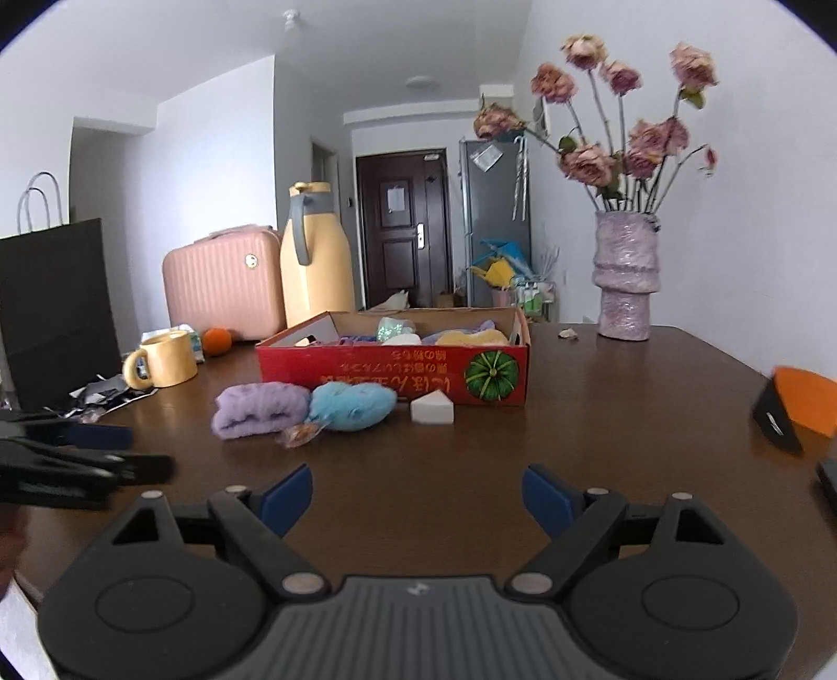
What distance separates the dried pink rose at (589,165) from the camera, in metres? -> About 0.469 metres.
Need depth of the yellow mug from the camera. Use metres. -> About 0.547 metres.
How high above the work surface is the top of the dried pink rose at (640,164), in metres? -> About 0.328 metres.
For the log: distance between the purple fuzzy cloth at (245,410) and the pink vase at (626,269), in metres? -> About 0.641 metres.
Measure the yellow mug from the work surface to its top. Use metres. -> About 0.073 metres.
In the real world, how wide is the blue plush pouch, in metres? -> About 0.048 metres.
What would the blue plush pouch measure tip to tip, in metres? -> About 0.085 metres.
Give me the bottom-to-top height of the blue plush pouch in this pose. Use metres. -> About 0.040 metres.
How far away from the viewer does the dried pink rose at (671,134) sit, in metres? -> About 0.453 metres.
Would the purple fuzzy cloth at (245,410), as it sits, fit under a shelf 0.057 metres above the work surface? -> Yes.
